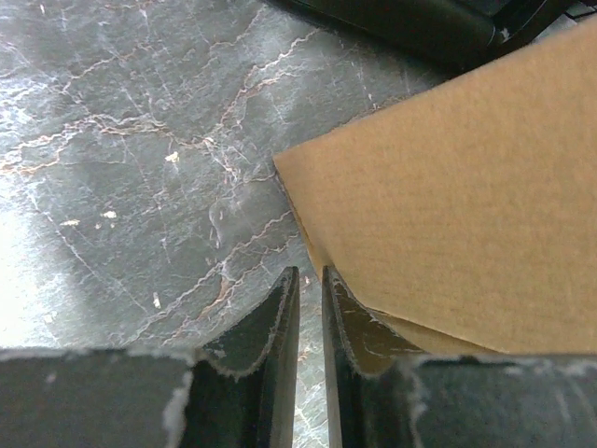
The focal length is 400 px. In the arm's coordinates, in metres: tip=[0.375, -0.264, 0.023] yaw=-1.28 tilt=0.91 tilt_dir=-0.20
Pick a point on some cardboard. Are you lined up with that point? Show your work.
Cardboard: at (499, 203)
Going straight down, the gripper lands at: (293, 269)
Offset right in the picture ≈ 0.004 m
Offset up in the picture ≈ 0.030 m
Picture right, in the arm's axes = (cos(yaw), sin(yaw)) = (cos(-1.28), sin(-1.28)) = (0.287, -0.958)
Picture up, in the arm's axes = (-sin(yaw), cos(yaw)) = (0.958, 0.287)
Move = offset right * picture right + offset up * picture up = 0.004 * (0.287, -0.958) + 0.030 * (0.958, 0.287) = (0.030, 0.005) m
Target = tip + move = (0.375, -0.264) + (0.030, 0.005) = (0.405, -0.259) m
Length of the move = sqrt(0.030^2 + 0.005^2) = 0.030 m
Lined up (within 0.02 m)? 0.030 >= 0.02, so no
